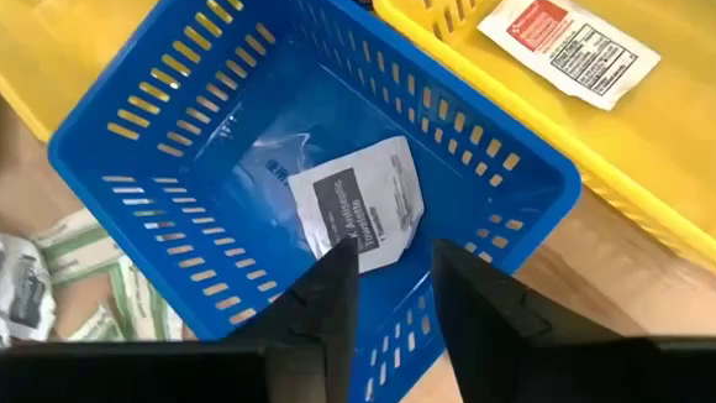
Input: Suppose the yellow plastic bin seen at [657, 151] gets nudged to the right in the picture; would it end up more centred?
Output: No.
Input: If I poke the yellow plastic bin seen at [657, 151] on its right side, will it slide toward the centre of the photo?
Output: Yes.
